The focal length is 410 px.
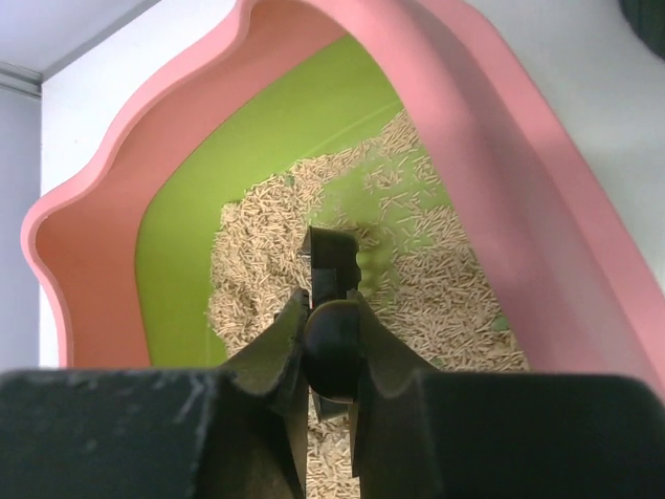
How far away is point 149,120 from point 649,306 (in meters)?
0.215

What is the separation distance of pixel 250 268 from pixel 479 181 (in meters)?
0.231

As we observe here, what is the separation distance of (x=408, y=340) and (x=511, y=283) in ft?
0.537

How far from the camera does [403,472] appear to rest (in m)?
0.047

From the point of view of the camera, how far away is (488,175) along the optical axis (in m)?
0.102

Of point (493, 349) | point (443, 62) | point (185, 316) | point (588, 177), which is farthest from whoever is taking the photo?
point (185, 316)

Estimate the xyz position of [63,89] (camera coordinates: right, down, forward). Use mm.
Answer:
(-369, -219, 556)

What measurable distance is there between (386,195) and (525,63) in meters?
0.109

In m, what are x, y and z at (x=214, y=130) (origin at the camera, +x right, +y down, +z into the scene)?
(-0.071, -0.072, 0.246)

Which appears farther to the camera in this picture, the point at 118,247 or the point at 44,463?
the point at 118,247

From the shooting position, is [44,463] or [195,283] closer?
[44,463]

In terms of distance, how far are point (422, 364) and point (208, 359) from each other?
0.849 ft

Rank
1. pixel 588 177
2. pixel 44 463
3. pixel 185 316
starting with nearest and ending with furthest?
pixel 44 463
pixel 588 177
pixel 185 316

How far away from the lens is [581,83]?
21.3cm

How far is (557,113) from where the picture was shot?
0.219 meters

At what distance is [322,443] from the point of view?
262 millimetres

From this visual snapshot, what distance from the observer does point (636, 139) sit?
19.9cm

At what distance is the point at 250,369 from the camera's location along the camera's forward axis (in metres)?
0.079

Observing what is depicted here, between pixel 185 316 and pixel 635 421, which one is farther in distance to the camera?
pixel 185 316

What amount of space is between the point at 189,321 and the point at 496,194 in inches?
10.38

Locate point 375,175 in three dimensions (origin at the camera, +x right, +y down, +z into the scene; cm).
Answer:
(2.9, -4.9, 27.3)

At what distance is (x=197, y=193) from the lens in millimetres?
295

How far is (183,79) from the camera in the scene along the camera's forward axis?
0.172 m
